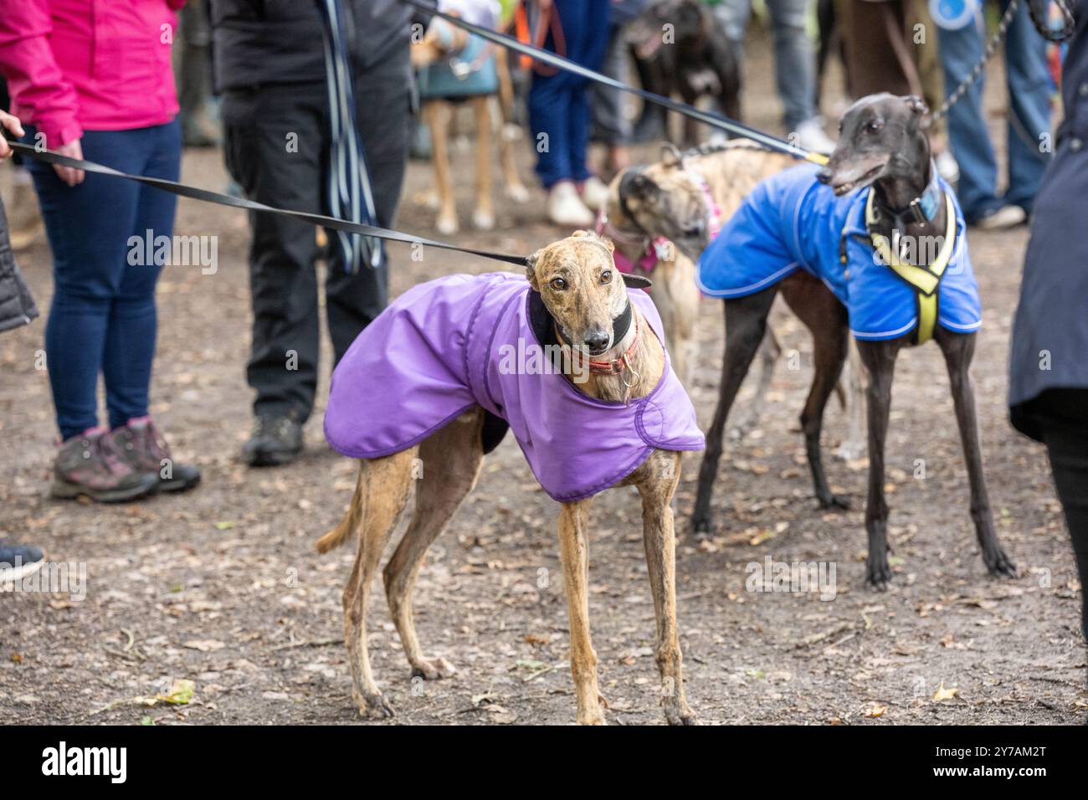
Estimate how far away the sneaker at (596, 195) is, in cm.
1024.2
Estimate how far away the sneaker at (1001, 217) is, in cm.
892.2
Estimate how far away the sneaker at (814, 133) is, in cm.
1046.1
